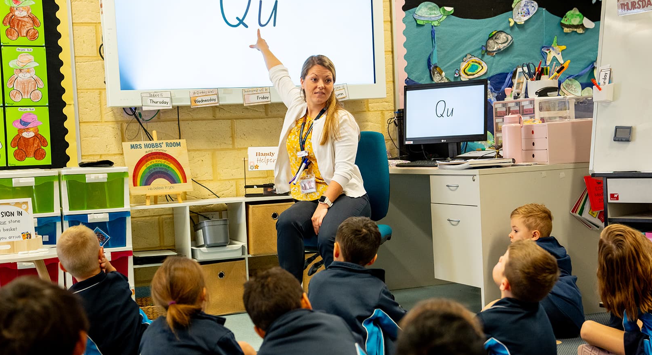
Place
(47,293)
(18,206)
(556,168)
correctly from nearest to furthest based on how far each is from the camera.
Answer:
(47,293)
(18,206)
(556,168)

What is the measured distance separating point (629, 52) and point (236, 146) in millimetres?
2244

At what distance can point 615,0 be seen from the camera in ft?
10.6

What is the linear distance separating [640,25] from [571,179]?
0.82 metres

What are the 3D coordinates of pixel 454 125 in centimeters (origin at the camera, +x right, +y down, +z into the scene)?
(74, -30, 380)

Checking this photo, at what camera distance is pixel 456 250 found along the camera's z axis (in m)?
3.30

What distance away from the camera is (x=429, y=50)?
447 cm

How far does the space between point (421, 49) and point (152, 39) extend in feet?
5.86

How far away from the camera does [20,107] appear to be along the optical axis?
3631 mm

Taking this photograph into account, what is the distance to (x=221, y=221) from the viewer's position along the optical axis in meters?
3.60

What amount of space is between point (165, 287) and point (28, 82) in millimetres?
2313

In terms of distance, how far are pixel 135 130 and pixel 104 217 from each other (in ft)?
2.27

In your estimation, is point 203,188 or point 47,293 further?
point 203,188

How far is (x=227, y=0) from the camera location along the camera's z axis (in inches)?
155

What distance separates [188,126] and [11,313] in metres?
2.97

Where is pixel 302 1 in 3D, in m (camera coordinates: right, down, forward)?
(-0.14, -1.10, 4.09)

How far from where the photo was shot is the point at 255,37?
400 centimetres

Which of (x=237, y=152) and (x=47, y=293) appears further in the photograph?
(x=237, y=152)

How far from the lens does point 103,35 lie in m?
3.63

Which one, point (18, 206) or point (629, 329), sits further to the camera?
point (18, 206)

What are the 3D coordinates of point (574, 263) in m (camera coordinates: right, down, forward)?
(1.29, 0.45, 3.40)

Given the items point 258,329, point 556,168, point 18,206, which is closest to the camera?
point 258,329

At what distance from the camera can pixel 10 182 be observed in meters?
3.25
